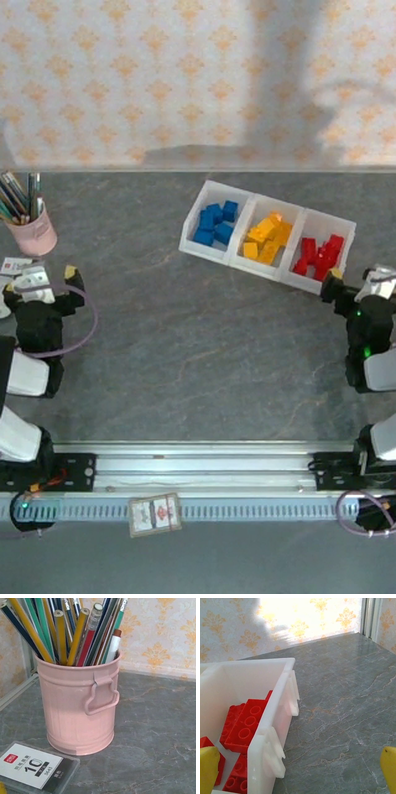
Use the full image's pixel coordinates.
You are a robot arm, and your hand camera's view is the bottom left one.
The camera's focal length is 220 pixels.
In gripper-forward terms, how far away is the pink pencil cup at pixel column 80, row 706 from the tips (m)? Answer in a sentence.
Along the tool axis, the pink pencil cup at pixel column 80, row 706 sits beyond the tool tip by 0.14m.
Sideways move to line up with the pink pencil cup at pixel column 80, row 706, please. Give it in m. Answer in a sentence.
The side offset from the fingertips to the pink pencil cup at pixel column 80, row 706 works out to 0.03m left.
